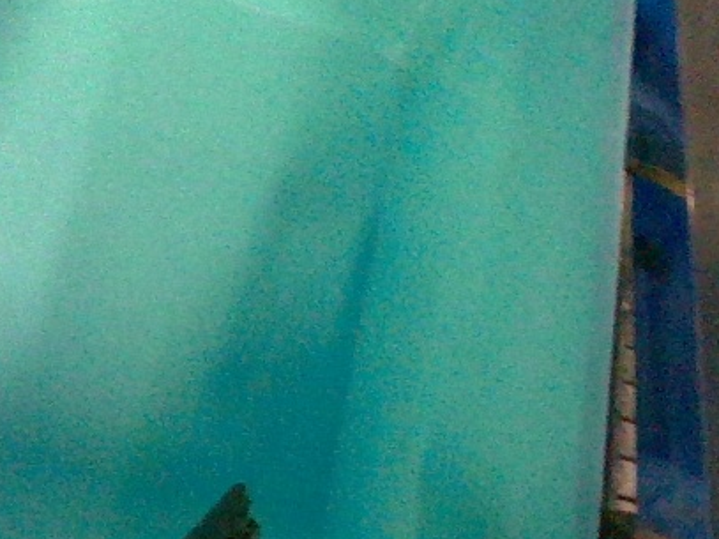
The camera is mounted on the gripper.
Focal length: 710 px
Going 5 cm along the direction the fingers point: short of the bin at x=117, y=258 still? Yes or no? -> Yes
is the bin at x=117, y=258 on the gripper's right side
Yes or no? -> No
